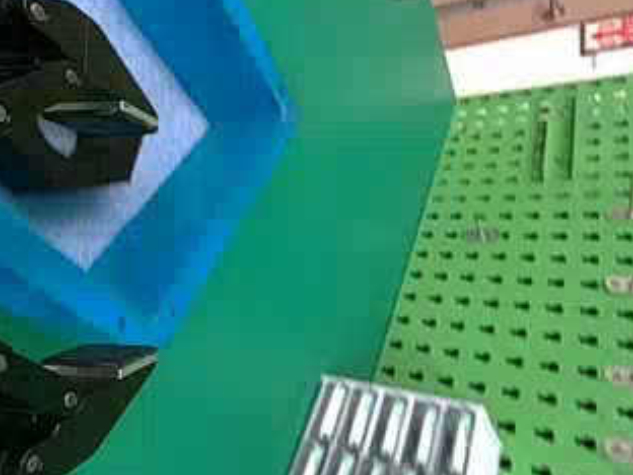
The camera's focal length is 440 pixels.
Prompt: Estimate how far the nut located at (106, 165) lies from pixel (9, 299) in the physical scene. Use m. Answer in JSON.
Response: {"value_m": 0.11}

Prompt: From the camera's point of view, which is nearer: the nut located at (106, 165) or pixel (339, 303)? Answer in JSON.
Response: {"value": "nut located at (106, 165)"}

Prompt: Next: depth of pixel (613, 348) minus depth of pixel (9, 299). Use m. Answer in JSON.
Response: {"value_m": 0.36}

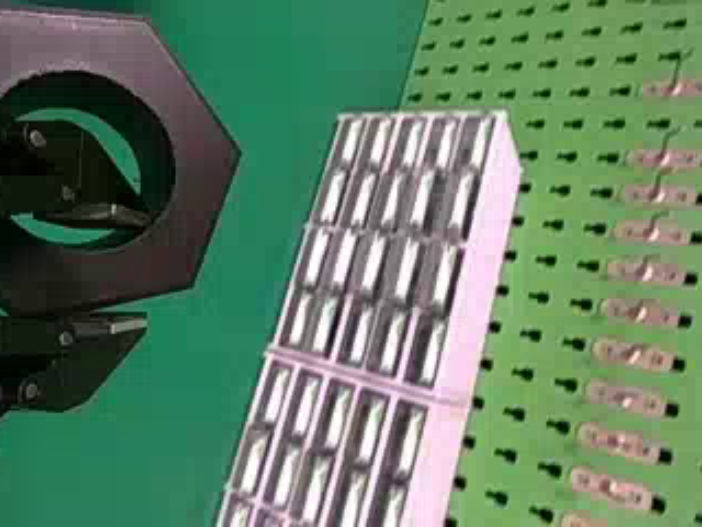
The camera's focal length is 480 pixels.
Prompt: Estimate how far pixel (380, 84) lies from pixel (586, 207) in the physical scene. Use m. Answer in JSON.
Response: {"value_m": 0.35}

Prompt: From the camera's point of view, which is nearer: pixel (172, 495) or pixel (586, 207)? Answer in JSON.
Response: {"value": "pixel (172, 495)"}

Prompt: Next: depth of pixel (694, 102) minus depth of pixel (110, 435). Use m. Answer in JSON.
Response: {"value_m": 0.19}

